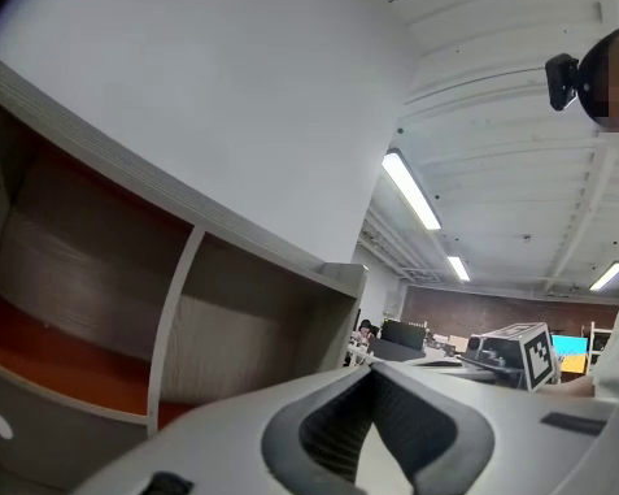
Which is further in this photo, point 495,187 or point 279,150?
point 495,187

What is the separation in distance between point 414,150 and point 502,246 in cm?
219.7

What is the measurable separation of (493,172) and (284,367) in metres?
2.26

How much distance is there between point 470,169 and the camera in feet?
4.79

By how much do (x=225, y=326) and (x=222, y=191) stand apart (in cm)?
22.4

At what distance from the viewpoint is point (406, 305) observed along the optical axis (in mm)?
4771

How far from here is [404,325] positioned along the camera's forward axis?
2134mm

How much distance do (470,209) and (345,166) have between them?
2.37m

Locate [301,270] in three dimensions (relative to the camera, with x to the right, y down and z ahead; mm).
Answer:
(-11, 30, 258)

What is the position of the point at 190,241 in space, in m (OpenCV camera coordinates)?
(-0.115, -0.008, 0.184)

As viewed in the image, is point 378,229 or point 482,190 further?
point 378,229

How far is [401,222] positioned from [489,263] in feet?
6.50

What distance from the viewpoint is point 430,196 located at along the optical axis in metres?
2.11

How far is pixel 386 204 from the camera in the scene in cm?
266.9

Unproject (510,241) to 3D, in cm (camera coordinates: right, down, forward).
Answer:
(286.4, -17.7, 190.7)

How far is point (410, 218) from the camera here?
8.885ft

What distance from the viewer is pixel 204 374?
0.29 m

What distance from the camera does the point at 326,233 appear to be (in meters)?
0.46

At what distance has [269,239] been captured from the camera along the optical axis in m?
0.35

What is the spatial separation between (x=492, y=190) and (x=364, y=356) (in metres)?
2.55

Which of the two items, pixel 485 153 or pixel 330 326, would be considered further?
pixel 485 153

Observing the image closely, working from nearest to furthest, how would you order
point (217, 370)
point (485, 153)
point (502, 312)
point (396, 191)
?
point (217, 370) → point (485, 153) → point (396, 191) → point (502, 312)

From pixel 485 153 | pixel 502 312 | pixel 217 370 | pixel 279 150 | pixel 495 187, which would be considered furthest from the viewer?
pixel 502 312
